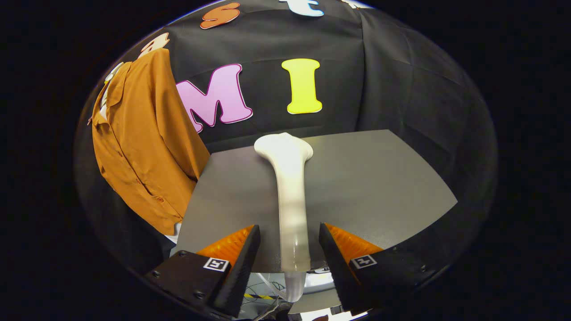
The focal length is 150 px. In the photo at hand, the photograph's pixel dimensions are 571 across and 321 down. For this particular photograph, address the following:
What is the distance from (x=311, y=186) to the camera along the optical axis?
0.799ft

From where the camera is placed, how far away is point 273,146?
268 millimetres

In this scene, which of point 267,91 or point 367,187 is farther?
point 267,91

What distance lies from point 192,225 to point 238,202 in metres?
0.100

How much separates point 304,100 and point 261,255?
654mm

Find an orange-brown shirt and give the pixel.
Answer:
(143,143)

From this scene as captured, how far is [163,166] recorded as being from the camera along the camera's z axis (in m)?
0.209

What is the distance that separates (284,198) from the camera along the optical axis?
0.184m

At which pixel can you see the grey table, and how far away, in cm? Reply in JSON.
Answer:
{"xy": [379, 178], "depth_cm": 23.5}

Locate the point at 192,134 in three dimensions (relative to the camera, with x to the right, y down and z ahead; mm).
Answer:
(-207, -78, 257)

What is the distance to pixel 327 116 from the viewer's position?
679 mm

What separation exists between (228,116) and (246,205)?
51.9 centimetres

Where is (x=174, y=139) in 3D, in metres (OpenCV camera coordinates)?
(-0.215, -0.059, 0.206)

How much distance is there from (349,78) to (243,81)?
0.493m

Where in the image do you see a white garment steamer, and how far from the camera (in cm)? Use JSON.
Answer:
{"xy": [289, 178], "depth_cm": 20.5}

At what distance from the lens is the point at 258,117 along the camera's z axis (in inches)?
23.92

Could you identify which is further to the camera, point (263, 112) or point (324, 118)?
point (324, 118)

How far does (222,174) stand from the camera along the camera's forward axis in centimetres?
29.1

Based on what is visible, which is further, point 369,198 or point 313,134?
point 313,134

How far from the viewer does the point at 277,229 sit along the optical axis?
184mm
